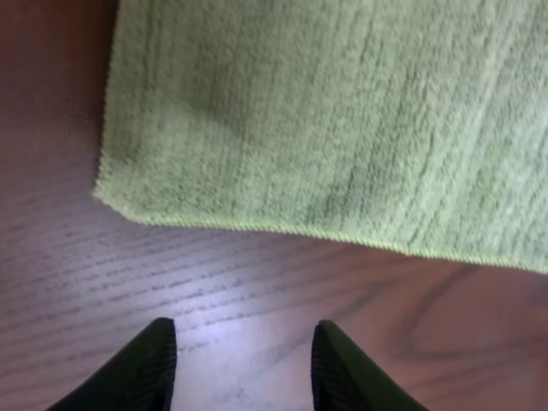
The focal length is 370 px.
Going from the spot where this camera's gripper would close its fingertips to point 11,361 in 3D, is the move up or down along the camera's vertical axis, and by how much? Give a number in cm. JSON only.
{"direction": "down", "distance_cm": 3.5}

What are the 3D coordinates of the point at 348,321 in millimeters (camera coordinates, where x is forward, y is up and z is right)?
(195, -60, 38)

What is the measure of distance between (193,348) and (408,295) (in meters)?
0.113

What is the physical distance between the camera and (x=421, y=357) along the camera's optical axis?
0.216 meters

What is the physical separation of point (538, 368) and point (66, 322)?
10.87 inches

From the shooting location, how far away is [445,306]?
21.0 centimetres

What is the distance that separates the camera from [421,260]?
196 millimetres

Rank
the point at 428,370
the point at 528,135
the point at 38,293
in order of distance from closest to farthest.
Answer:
1. the point at 38,293
2. the point at 528,135
3. the point at 428,370

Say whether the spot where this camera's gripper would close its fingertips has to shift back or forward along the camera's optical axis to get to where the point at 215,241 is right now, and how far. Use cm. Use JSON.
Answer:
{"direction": "forward", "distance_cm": 6.7}

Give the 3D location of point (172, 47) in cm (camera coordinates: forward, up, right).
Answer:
(13.3, 5.8, -3.7)

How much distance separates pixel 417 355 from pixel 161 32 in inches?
8.18

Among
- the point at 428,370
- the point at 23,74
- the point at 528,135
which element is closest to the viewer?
the point at 23,74

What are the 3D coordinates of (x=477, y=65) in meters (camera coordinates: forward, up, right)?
(0.167, 0.060, 0.087)

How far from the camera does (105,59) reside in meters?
0.130

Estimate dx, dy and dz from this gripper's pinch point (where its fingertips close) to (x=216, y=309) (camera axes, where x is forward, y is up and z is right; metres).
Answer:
(0.077, -0.015, -0.018)

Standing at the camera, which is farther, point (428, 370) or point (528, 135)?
point (428, 370)

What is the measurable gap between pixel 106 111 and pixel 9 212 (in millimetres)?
56

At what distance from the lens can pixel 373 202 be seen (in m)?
0.171

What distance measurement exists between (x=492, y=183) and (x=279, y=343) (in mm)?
130

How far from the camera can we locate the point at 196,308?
0.169 meters

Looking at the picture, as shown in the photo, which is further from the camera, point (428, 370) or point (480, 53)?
point (428, 370)

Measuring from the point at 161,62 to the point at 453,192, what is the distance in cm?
14.3

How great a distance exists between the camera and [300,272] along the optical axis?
178mm

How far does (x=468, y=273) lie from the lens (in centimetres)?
20.7

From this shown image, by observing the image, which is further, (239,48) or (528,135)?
(528,135)

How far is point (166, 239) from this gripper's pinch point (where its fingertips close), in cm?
7.4

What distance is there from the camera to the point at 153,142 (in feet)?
0.450
